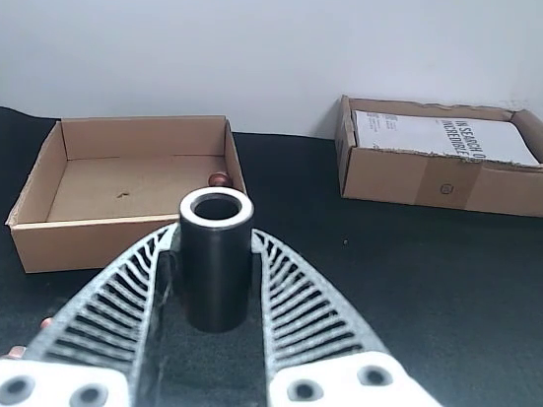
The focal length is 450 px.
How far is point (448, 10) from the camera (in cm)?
41.8
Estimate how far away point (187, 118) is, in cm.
41.9
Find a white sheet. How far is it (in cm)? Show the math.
Position in the image: (447, 137)
Edge pixels: (355, 126), (526, 145)
Span in the image = sqrt((526 - 355)**2 + (145 - 126)**2) = 172 px
Physical span ~ 15.1 cm
Distance = focal length * physical span / span in the image = 450 * 15.1 / 172 = 39.5 cm
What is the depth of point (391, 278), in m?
0.306
